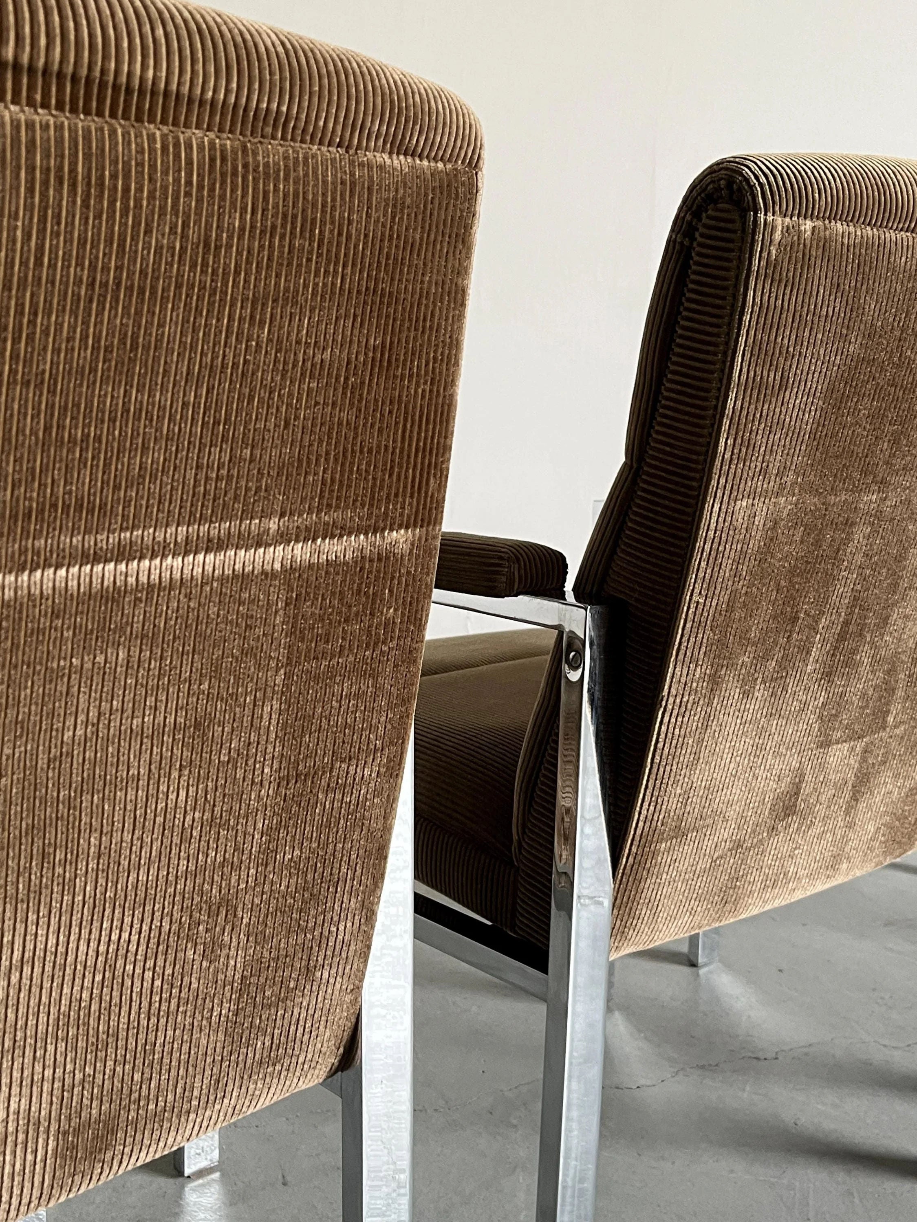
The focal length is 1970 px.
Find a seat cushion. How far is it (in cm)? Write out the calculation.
Position in the image: (473, 759)
Edges: (459, 901), (488, 634)
Size in pixels = sqrt((488 - 459)^2 + (901 - 634)^2) = 269 px
Physical size ≈ 20.6 cm
Distance from the camera = focal length * physical size / size in pixels = 1970 * 20.6 / 269 = 150.9 cm
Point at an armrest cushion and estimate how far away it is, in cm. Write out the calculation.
Position in the image: (499, 566)
Edges: (439, 561), (566, 572)
Size in pixels = sqrt((566 - 439)^2 + (572 - 561)^2) = 127 px
Physical size ≈ 8.6 cm
Distance from the camera = focal length * physical size / size in pixels = 1970 * 8.6 / 127 = 133.4 cm
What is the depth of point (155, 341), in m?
0.94
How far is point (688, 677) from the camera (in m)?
1.28
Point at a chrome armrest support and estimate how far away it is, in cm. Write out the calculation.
Position in the image: (521, 609)
Edges: (433, 596), (585, 617)
Size in pixels = sqrt((585 - 433)^2 + (617 - 596)^2) = 153 px
Physical size ≈ 10.3 cm
Distance from the camera = focal length * physical size / size in pixels = 1970 * 10.3 / 153 = 132.6 cm
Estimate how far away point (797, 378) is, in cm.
121.3
